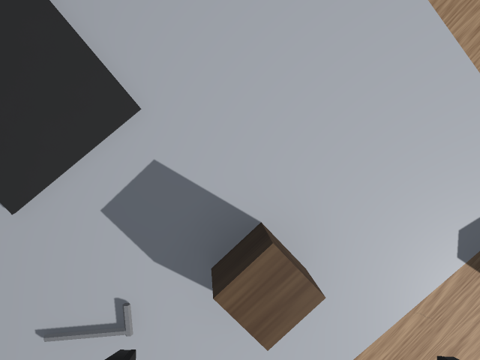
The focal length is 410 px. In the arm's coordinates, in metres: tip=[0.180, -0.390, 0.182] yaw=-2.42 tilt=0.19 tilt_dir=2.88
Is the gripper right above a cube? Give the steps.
Cube: at (264, 286)
Going straight down, the gripper lands at: (253, 266)
Offset right in the image ≈ 0.006 m
Offset up in the image ≈ -0.011 m
Image right, in the arm's axes = (cos(yaw), sin(yaw)) = (cos(-2.42), sin(-2.42)) = (-0.751, -0.661)
Image up, in the arm's axes = (-sin(yaw), cos(yaw)) = (0.661, -0.751)
Move = offset right × image right + offset up × image up = 0.006 × (-0.751, -0.661) + (-0.011) × (0.661, -0.751) = (-0.012, 0.004) m
Goal = tip + move = (0.180, -0.390) + (-0.012, 0.004) = (0.168, -0.386) m
Length of the move = √((-0.012)² + 0.004²) = 0.013 m
Lined up (within 0.02 m)? 0.013 < 0.02, so yes
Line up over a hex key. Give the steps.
Hex key: at (97, 333)
Going straight down, the gripper lands at: (253, 266)
Offset right in the image ≈ -0.091 m
Offset up in the image ≈ -0.056 m
Image right, in the arm's axes = (cos(yaw), sin(yaw)) = (cos(-2.42), sin(-2.42)) = (-0.751, -0.661)
Image up, in the arm's axes = (-sin(yaw), cos(yaw)) = (0.661, -0.751)
Move = offset right × image right + offset up × image up = -0.091 × (-0.751, -0.661) + (-0.056) × (0.661, -0.751) = (0.031, 0.102) m
Goal = tip + move = (0.180, -0.390) + (0.031, 0.102) = (0.211, -0.288) m
Length of the move = √(0.031² + 0.102²) = 0.107 m
Lined up before the move (within 0.02 m)? 0.107 ≥ 0.02, so no
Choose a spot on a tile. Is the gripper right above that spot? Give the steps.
Tile: at (49, 100)
Going straight down, the gripper lands at: (253, 266)
Offset right in the image ≈ -0.112 m
Offset up in the image ≈ 0.086 m
Image right, in the arm's axes = (cos(yaw), sin(yaw)) = (cos(-2.42), sin(-2.42)) = (-0.751, -0.661)
Image up, in the arm's axes = (-sin(yaw), cos(yaw)) = (0.661, -0.751)
Move = offset right × image right + offset up × image up = -0.112 × (-0.751, -0.661) + 0.086 × (0.661, -0.751) = (0.141, 0.009) m
Goal = tip + move = (0.180, -0.390) + (0.141, 0.009) = (0.321, -0.381) m
Length of the move = √(0.141² + 0.009²) = 0.141 m
Lined up (within 0.02 m)? 0.141 ≥ 0.02, so no
